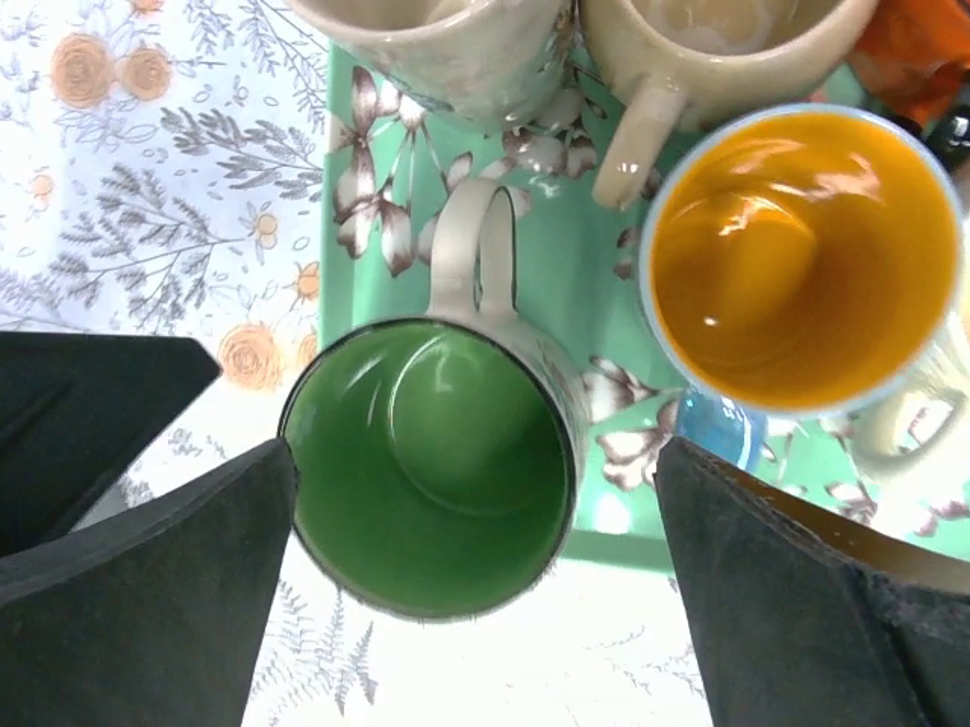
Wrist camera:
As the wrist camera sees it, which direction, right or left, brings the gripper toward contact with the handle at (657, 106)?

Right

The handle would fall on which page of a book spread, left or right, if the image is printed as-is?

Right

